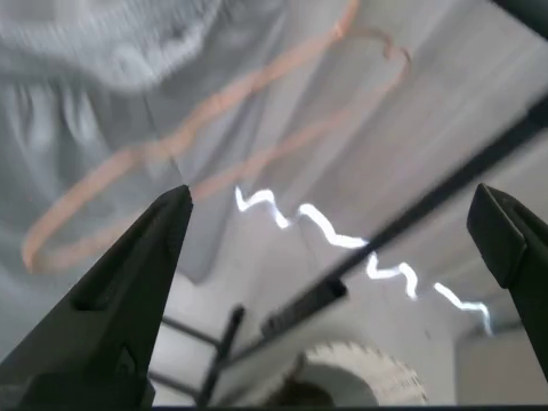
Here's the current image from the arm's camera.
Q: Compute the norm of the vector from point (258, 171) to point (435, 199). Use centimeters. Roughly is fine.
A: ~100 centimeters.
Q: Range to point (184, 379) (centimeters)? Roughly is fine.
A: ~104 centimeters.
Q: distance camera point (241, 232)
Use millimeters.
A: ~1329 millimeters.
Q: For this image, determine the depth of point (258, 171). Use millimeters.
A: ~1293 millimeters.
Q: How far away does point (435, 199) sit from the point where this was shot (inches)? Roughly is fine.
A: ~12 inches.
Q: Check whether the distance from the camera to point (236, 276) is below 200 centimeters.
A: Yes.
